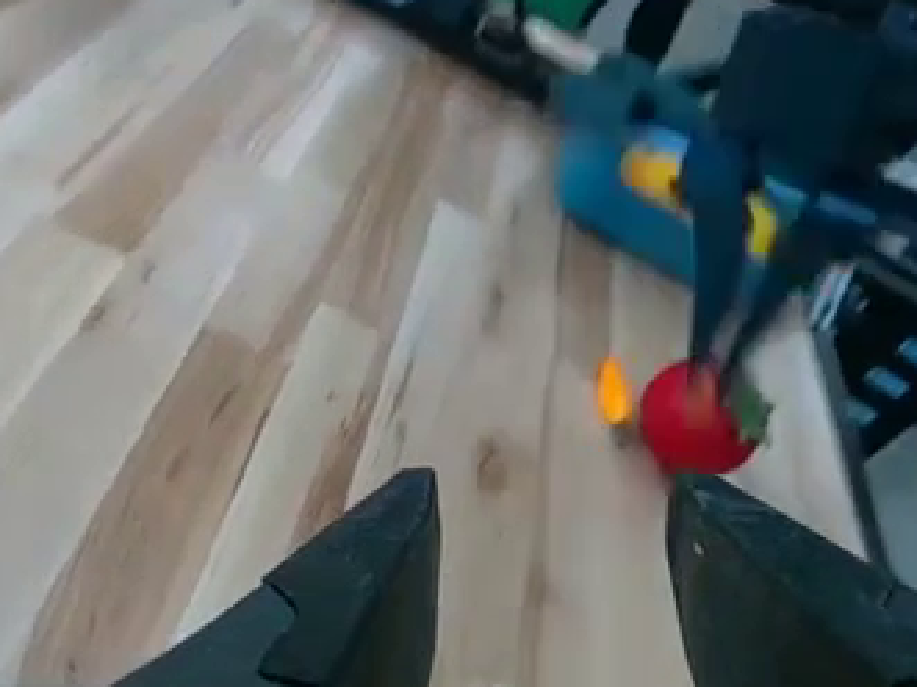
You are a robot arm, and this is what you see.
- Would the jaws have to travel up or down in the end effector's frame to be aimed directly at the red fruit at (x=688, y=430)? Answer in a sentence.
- Go down.
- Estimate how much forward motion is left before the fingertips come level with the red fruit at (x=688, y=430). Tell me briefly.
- Approx. 0.33 m.
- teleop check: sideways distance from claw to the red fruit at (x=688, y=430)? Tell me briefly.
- Just about 0.10 m right.
